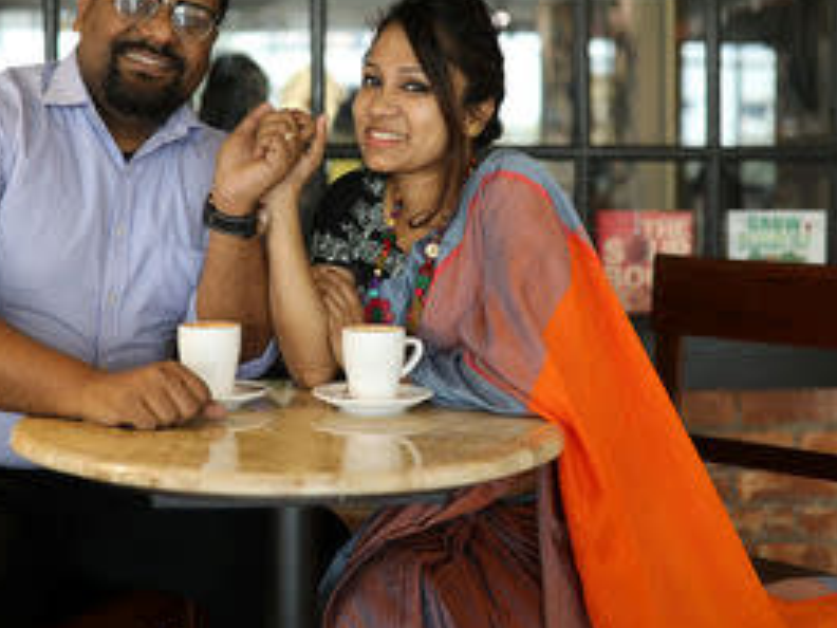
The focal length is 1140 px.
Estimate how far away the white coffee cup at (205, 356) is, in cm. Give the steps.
Endpoints: (213, 320), (213, 399)
True size ≈ 10.8 cm
Size in the image = 399 - 320 = 79 px
Depth = focal length * true size / size in the image = 1140 * 10.8 / 79 = 155.8 cm
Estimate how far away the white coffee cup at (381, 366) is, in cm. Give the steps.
Endpoints: (340, 357), (422, 357)
True size ≈ 11.1 cm
Size in the image = 422 - 340 = 82 px
Depth = focal length * true size / size in the image = 1140 * 11.1 / 82 = 154.3 cm
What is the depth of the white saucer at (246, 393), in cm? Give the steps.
Endpoints: (217, 400), (268, 386)
True size ≈ 7.4 cm
Size in the image = sqrt((268 - 217)^2 + (400 - 386)^2) = 53 px
Depth = focal length * true size / size in the image = 1140 * 7.4 / 53 = 159.2 cm
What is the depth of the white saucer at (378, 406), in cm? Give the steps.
Endpoints: (311, 394), (431, 398)
True size ≈ 16.1 cm
Size in the image = sqrt((431 - 311)^2 + (398 - 394)^2) = 120 px
Depth = focal length * true size / size in the image = 1140 * 16.1 / 120 = 152.9 cm
